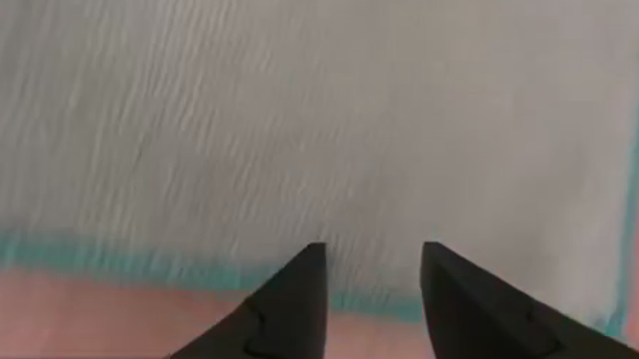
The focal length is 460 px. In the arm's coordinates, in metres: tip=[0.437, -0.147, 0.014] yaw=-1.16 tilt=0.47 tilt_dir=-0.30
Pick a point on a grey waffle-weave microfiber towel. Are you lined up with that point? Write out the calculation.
Grey waffle-weave microfiber towel: pixel (226, 90)
Where the gripper would land: (356, 258)
Error right in the picture ≈ -0.034 m
Error up in the picture ≈ 0.042 m
Picture right, in the arm's axes = (cos(yaw), sin(yaw)) = (cos(-1.16), sin(-1.16)) = (0.399, -0.917)
Picture up, in the arm's axes = (-sin(yaw), cos(yaw)) = (0.917, 0.399)
Move = error right × picture right + error up × picture up = -0.034 × (0.399, -0.917) + 0.042 × (0.917, 0.399) = (0.025, 0.048) m
New position = tip + move = (0.437, -0.147) + (0.025, 0.048) = (0.462, -0.099) m
Length of the move = √(0.025² + 0.048²) = 0.054 m
Lined up (within 0.02 m)? 0.054 ≥ 0.02, so no
